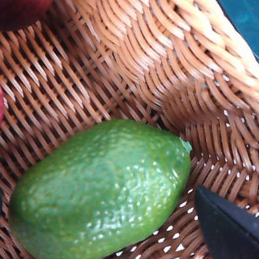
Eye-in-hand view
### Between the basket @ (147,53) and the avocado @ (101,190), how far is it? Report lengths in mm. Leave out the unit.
67

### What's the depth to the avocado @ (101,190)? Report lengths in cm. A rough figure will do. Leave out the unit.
12

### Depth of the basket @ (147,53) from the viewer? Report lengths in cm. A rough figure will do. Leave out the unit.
14

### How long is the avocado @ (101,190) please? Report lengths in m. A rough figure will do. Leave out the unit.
0.09

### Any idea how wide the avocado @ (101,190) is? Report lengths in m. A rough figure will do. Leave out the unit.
0.05

